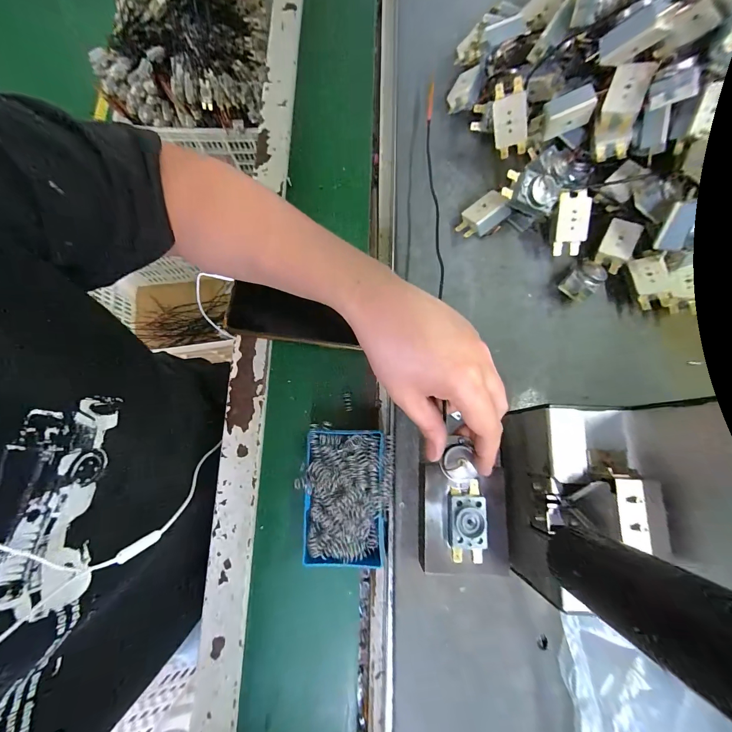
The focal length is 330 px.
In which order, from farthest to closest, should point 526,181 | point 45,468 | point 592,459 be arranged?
1. point 526,181
2. point 592,459
3. point 45,468

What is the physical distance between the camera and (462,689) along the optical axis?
259mm

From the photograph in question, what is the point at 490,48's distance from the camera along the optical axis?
31.0 centimetres

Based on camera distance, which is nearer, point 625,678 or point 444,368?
point 444,368

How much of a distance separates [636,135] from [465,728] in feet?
1.70

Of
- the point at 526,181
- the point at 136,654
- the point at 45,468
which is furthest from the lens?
the point at 526,181

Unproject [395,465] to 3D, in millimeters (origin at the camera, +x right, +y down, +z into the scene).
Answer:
(26, 88, 293)

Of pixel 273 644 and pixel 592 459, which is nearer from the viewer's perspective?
pixel 592 459

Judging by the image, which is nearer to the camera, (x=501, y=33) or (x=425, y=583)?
(x=425, y=583)

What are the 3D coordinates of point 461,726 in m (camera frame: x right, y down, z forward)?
(0.074, 0.280, 0.256)

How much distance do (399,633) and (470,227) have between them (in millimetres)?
368

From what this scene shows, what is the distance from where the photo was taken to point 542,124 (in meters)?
0.30

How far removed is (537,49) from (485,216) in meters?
0.14

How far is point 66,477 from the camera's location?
0.20 m

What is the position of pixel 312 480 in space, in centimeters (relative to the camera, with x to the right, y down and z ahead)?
(-4.7, 10.1, 29.0)

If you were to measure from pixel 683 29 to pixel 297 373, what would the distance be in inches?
16.63

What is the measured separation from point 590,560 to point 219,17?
1.19 meters

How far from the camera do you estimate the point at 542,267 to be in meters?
0.34

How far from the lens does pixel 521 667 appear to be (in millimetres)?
262

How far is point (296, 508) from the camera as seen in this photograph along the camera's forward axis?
320 mm

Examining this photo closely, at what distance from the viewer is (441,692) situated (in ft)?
0.85

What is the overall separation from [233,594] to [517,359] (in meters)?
0.34

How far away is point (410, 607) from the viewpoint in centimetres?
27.2
